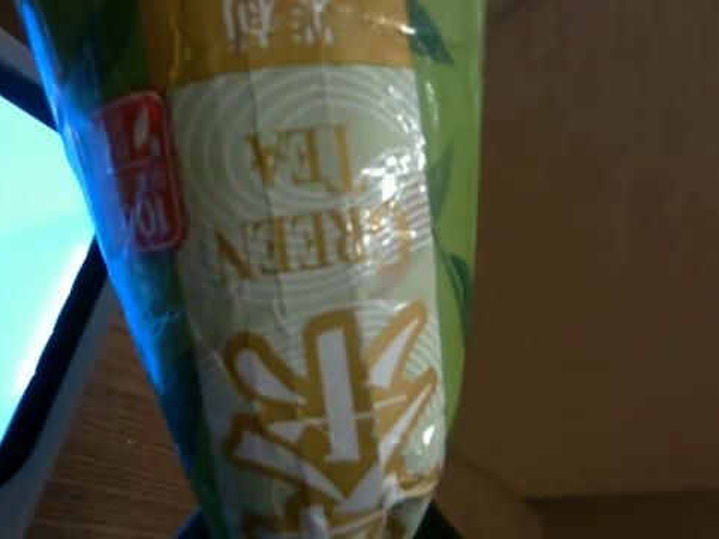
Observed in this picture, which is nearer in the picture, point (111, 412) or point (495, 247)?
point (111, 412)

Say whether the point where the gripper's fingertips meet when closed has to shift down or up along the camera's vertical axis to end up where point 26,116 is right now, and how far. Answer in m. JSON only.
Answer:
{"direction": "up", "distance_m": 0.067}

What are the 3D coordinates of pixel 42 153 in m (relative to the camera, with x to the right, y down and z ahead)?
(-0.069, -0.025, 0.100)

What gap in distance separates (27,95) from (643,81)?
7.76 inches

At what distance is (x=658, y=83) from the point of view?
0.18m

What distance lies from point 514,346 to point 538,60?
0.21 meters

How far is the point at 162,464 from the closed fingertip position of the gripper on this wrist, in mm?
133

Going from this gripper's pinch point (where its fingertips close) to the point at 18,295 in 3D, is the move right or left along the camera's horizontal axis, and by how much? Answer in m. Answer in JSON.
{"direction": "left", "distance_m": 0.063}

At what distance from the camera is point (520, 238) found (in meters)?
0.26

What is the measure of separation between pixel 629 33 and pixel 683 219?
10.9 cm

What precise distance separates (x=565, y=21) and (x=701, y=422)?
1.279ft

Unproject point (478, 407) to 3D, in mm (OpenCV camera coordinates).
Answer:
(101, 120, 429)

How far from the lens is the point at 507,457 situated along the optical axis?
527 mm

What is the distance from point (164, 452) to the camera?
19.7 cm

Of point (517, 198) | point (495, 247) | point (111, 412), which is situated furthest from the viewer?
point (495, 247)

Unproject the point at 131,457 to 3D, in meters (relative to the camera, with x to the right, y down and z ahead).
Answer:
(-0.090, 0.074, 0.183)

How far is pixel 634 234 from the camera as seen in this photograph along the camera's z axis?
9.88 inches

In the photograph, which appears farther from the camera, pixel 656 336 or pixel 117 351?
pixel 656 336

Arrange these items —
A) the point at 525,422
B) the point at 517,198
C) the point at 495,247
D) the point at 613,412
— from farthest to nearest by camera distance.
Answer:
the point at 525,422
the point at 613,412
the point at 495,247
the point at 517,198

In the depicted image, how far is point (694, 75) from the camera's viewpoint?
0.601ft

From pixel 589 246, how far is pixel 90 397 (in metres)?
0.24

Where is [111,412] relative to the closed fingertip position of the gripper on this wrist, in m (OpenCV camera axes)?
(-0.089, 0.022, 0.087)

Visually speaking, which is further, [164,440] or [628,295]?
[628,295]

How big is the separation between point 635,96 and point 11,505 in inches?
9.01

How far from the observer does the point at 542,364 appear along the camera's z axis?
359 mm

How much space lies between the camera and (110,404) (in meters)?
0.18

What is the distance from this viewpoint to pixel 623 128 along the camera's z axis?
20.2 cm
